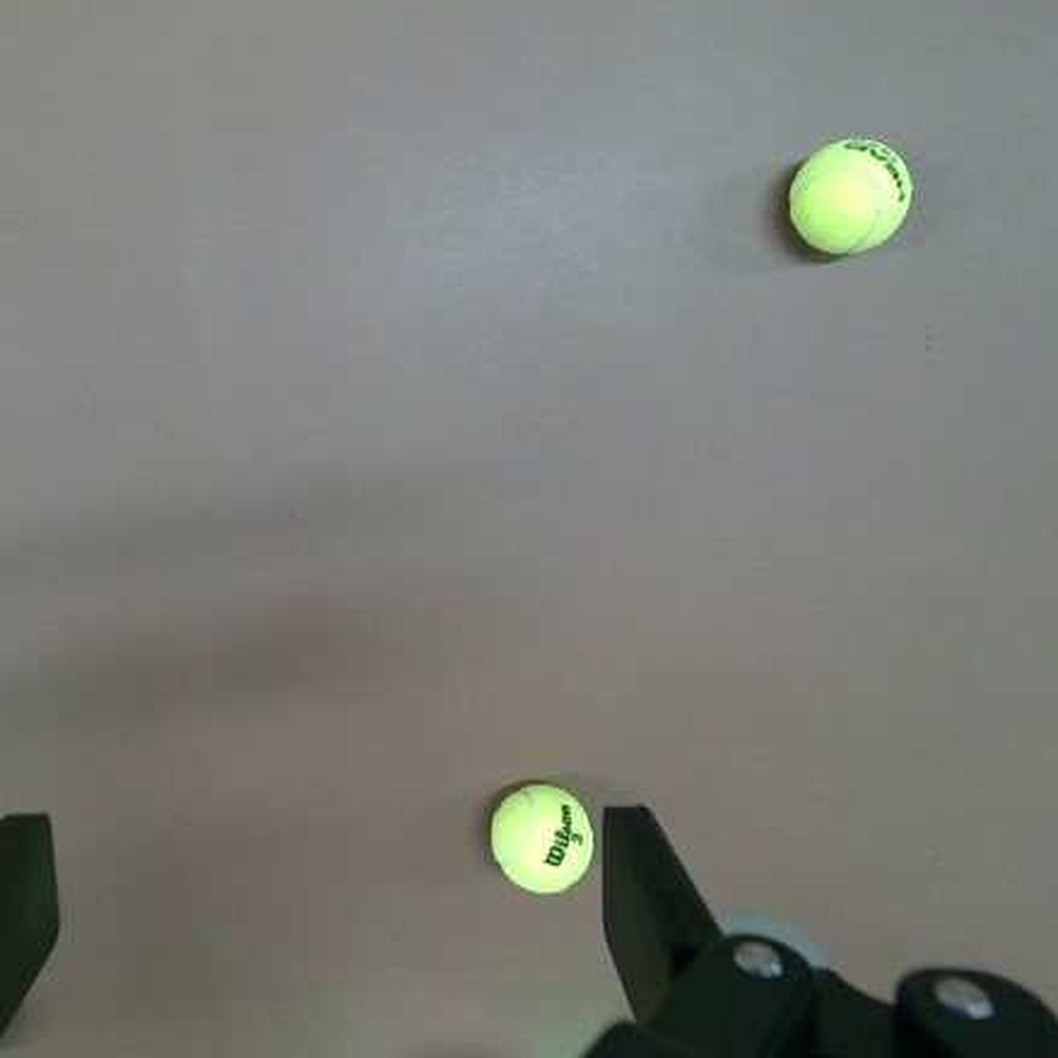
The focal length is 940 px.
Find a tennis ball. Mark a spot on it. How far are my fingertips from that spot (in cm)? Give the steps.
Where the fingertips would meet: at (330, 823), depth: about 16.4 cm
Tennis ball: at (849, 196), depth: about 54.4 cm
Ahead = object depth - fingertip depth = 54.4 - 16.4 = 38.0 cm
Right of the fingertips: about 28.0 cm
Down from the fingertips: about -22.8 cm
Straight-line distance = sqrt(ahead^2 + right^2 + down^2) = sqrt(38.0^2 + 28.0^2 + (-22.8)^2) = 52.4 cm
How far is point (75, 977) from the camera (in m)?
0.689
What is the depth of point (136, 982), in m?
0.689
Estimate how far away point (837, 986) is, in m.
0.105
